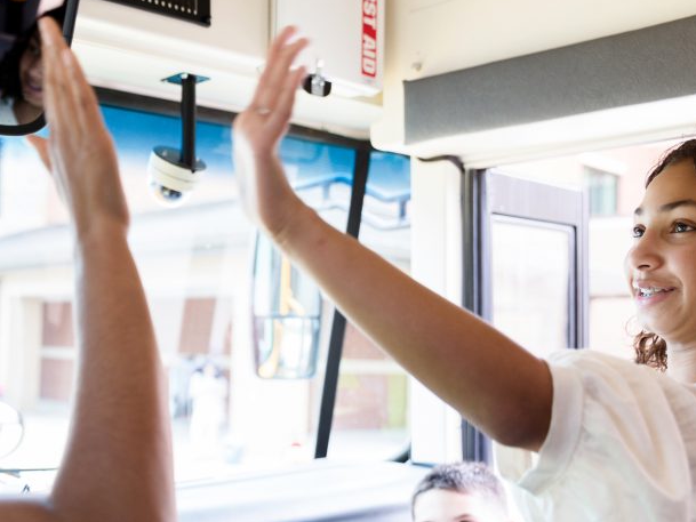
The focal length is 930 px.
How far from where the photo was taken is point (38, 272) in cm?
275

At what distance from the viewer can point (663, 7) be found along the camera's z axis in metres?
2.34

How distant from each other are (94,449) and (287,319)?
2.39 meters

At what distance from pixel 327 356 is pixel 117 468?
254 cm

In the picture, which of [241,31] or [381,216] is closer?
[241,31]

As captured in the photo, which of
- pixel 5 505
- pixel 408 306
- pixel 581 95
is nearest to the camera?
pixel 5 505

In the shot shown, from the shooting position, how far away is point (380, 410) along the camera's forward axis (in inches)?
140

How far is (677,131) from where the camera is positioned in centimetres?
258

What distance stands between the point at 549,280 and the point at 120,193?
2.54 meters

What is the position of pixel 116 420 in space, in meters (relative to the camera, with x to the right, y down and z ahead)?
(-0.20, 0.14, 0.77)

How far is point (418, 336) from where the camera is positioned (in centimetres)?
99

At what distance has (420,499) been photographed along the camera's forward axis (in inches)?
102

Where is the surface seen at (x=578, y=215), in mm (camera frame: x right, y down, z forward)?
(788, -154, 3310)

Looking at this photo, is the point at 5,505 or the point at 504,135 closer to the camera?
the point at 5,505

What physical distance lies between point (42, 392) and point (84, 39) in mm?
1140

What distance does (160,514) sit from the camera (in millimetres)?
771

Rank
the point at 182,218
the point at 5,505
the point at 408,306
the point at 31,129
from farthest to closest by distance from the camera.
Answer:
the point at 182,218
the point at 31,129
the point at 408,306
the point at 5,505

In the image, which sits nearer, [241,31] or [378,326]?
[378,326]

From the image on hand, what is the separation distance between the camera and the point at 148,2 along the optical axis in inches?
87.7

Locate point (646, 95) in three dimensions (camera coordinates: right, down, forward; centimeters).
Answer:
(70, -39, 232)

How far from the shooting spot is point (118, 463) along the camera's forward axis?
76cm

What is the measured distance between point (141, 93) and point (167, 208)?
0.42 metres

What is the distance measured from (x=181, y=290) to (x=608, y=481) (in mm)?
2179
